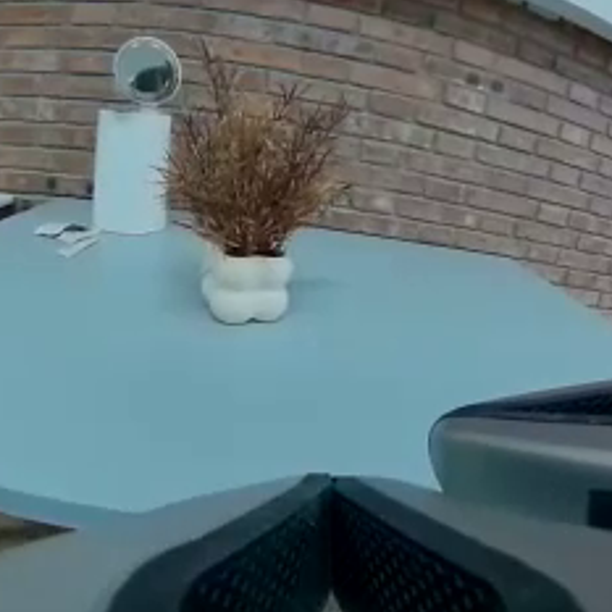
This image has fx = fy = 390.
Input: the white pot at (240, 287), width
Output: 9.2 centimeters
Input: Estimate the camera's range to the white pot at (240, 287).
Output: 41.4 centimeters
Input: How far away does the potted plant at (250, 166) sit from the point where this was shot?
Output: 36.1 centimeters
